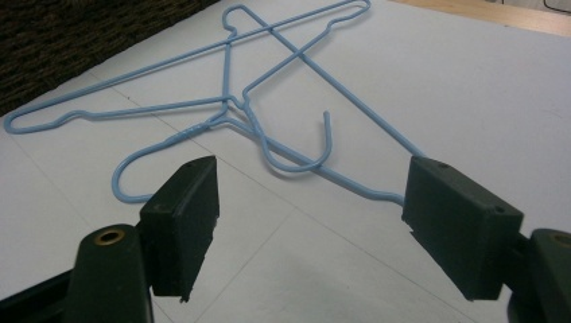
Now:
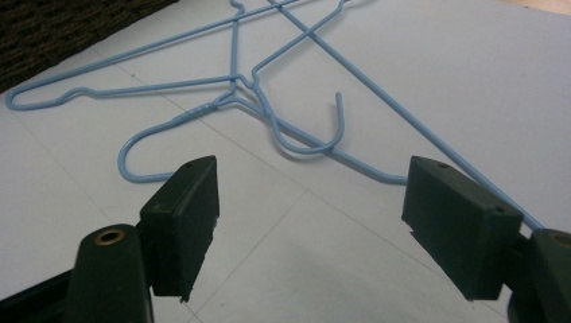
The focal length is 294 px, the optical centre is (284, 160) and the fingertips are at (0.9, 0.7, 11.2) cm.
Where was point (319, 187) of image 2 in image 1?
[308, 205]
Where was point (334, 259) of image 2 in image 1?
[322, 275]
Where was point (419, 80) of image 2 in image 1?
[405, 97]
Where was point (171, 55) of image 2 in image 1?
[166, 78]
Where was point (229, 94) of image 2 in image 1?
[221, 115]
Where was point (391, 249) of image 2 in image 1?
[378, 265]
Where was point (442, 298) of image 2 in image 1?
[429, 313]
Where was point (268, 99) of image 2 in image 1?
[258, 119]
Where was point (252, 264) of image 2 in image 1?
[242, 282]
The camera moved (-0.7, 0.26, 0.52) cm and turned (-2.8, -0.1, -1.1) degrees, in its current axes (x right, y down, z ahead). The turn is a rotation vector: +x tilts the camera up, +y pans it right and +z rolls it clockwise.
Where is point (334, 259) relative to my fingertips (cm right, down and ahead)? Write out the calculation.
Match in image 1: (322, 275)
Lens distortion: small
Corrected for the turn = (322, 275) rotated by (2.8, 0.1, 1.1) degrees = (320, 259)
Shift in x = 320 - 334 = -14 px
Pixels from centre = 320 - 284 = 36 px
Depth = (focal length * move right - pixels from centre * move ahead) / shift = (294 * (-0.7) - 36 * 0.52) / (-14) = (-205.8 - 18.72) / (-14) = -224.52 / (-14) = 16.0 cm
Right of the camera = (x - centre x) * depth / focal length = (334 - 284) * 16.0 / 294 = 2.7 cm
Down from the camera = (y - centre y) * depth / focal length = (259 - 160) * 16.0 / 294 = 5.4 cm
Offset = (right, down, depth) - fingertips = (2.7, 5.4, 16.0) - (0.9, 0.7, 11.2) = (1.8, 4.7, 4.8) cm
Is that point where the fingertips would close? no
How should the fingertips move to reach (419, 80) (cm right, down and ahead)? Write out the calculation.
Match in image 1: (405, 97)
Lens distortion: small
Corrected for the turn = (405, 97) rotated by (2.8, 0.1, 1.1) degrees = (408, 84)
Shift in x = 408 - 419 = -11 px
Pixels from centre = 408 - 284 = 124 px
Depth = (focal length * move right - pixels from centre * move ahead) / shift = (294 * (-0.7) - 124 * 0.52) / (-11) = (-205.8 - 64.48) / (-11) = -270.28 / (-11) = 24.6 cm
Right of the camera = (x - centre x) * depth / focal length = (419 - 284) * 24.6 / 294 = 11.3 cm
Down from the camera = (y - centre y) * depth / focal length = (80 - 160) * 24.6 / 294 = -6.7 cm
Offset = (right, down, depth) - fingertips = (11.3, -6.7, 24.6) - (0.9, 0.7, 11.2) = (10.4, -7.4, 13.4) cm
Is that point where the fingertips would close? no
